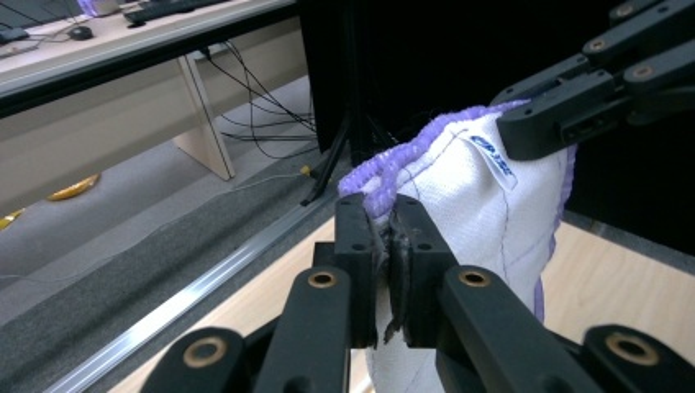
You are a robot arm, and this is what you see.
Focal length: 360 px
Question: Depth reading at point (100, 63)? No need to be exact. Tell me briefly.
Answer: Estimated at 0.8 metres.

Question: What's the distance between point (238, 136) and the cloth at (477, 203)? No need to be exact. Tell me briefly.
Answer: The distance is about 2.1 metres.

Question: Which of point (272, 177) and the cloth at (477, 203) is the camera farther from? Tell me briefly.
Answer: Point (272, 177).

